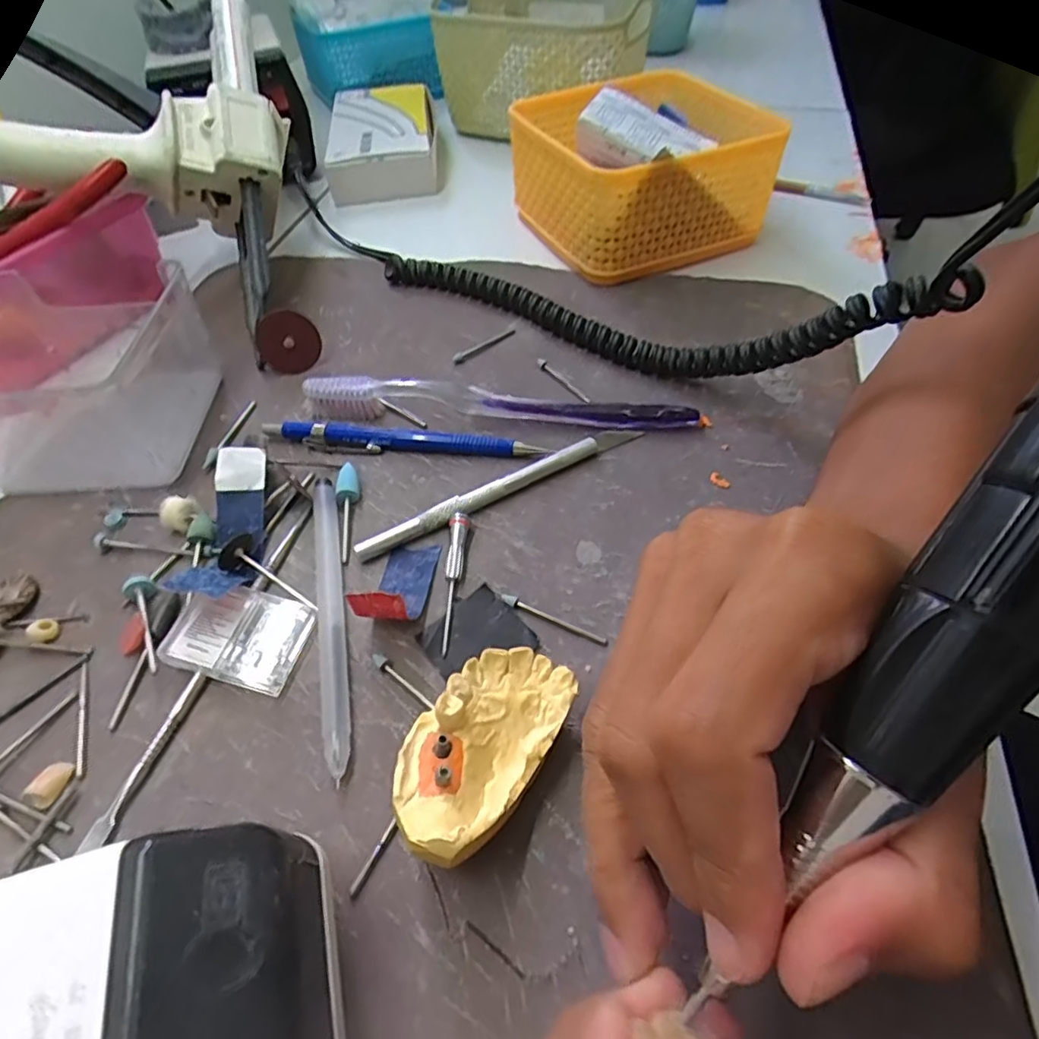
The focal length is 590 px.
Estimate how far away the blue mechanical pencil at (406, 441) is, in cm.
27.7
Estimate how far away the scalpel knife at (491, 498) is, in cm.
25.8
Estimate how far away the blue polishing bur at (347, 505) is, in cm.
25.3
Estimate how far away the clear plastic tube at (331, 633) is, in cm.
22.6
